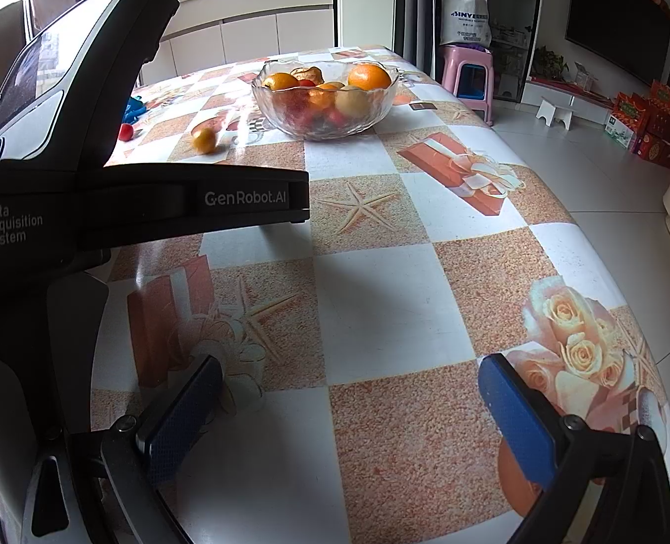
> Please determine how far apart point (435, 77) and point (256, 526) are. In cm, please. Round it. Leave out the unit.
177
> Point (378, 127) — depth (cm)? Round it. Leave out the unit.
25
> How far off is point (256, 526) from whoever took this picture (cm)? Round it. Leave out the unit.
8
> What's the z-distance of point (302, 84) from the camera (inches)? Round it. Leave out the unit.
9
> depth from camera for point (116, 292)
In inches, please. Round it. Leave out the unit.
6
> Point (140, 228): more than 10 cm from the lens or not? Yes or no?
no
